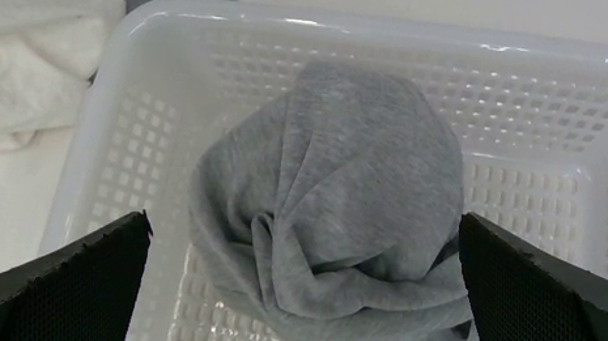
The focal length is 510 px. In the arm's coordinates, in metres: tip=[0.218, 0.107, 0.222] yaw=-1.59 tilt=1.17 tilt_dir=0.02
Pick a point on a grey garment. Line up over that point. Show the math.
Grey garment: pixel (328, 199)
Spot straight below the gripper: (318, 250)
Gap right in the picture ≈ 0.006 m
Gap up in the picture ≈ 0.023 m
Picture right, in the arm's axes = (cos(yaw), sin(yaw)) = (cos(-1.59), sin(-1.59)) = (-0.019, -1.000)
Picture up, in the arm's axes = (-sin(yaw), cos(yaw)) = (1.000, -0.019)
Move = gap right × picture right + gap up × picture up = 0.006 × (-0.019, -1.000) + 0.023 × (1.000, -0.019) = (0.023, -0.006) m
Goal = tip + move = (0.218, 0.107) + (0.023, -0.006) = (0.241, 0.101) m
Distance to move = √(0.023² + (-0.006)²) = 0.024 m
Lined up before moving (within 0.02 m)? 0.024 ≥ 0.02, so no
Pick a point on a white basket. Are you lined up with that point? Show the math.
White basket: pixel (595, 149)
Spot straight below the gripper: (318, 250)
Gap right in the picture ≈ 0.175 m
Gap up in the picture ≈ 0.074 m
Picture right, in the arm's axes = (cos(yaw), sin(yaw)) = (cos(-1.59), sin(-1.59)) = (-0.019, -1.000)
Picture up, in the arm's axes = (-sin(yaw), cos(yaw)) = (1.000, -0.019)
Move = gap right × picture right + gap up × picture up = 0.175 × (-0.019, -1.000) + 0.074 × (1.000, -0.019) = (0.071, -0.176) m
Goal = tip + move = (0.218, 0.107) + (0.071, -0.176) = (0.289, -0.069) m
Distance to move = √(0.071² + (-0.176)²) = 0.190 m
Lined up (within 0.02 m)? 0.190 ≥ 0.02, so no
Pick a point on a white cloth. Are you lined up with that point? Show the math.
White cloth: pixel (3, 28)
Spot straight below the gripper: (318, 250)
Gap right in the picture ≈ -0.219 m
Gap up in the picture ≈ 0.156 m
Picture right, in the arm's axes = (cos(yaw), sin(yaw)) = (cos(-1.59), sin(-1.59)) = (-0.019, -1.000)
Picture up, in the arm's axes = (-sin(yaw), cos(yaw)) = (1.000, -0.019)
Move = gap right × picture right + gap up × picture up = -0.219 × (-0.019, -1.000) + 0.156 × (1.000, -0.019) = (0.160, 0.216) m
Goal = tip + move = (0.218, 0.107) + (0.160, 0.216) = (0.378, 0.323) m
Distance to move = √(0.160² + 0.216²) = 0.269 m
Lined up (within 0.02 m)? 0.269 ≥ 0.02, so no
